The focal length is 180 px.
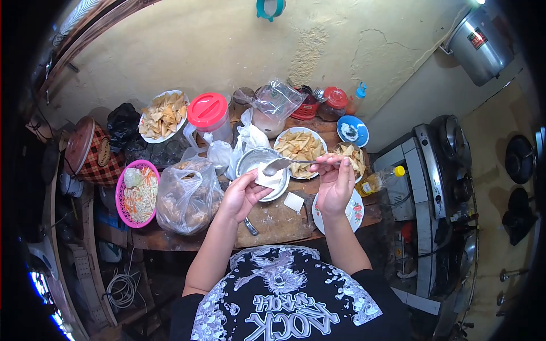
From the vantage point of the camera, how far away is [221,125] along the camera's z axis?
511 mm

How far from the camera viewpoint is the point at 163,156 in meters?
0.615

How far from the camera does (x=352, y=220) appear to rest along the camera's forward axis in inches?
24.44

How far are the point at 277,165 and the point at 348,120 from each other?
1.776 ft

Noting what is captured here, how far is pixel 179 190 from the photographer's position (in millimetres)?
449

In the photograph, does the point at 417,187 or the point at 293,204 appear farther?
the point at 417,187

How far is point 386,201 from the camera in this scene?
1.515 meters

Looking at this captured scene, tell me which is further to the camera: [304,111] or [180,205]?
[304,111]

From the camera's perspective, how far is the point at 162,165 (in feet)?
2.091

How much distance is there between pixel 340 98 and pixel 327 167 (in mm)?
453

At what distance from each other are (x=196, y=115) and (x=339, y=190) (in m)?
0.435

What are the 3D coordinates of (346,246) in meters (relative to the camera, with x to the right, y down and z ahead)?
(0.136, 0.156, 0.320)

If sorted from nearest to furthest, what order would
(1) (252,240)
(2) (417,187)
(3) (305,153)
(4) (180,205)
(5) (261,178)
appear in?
(5) (261,178), (4) (180,205), (1) (252,240), (3) (305,153), (2) (417,187)

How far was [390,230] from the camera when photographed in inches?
58.30

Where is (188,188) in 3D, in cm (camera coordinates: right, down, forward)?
(-26.3, 5.0, 45.1)

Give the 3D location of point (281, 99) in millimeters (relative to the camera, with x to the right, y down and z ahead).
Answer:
(2, -225, 512)

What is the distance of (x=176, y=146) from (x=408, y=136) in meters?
1.538

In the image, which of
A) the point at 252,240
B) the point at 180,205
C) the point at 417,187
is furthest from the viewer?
the point at 417,187

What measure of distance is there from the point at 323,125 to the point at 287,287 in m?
0.678

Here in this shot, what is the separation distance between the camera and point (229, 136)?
0.630m

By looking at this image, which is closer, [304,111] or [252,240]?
[252,240]

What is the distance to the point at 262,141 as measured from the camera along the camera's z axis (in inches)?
24.21

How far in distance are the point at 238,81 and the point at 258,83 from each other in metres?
0.079
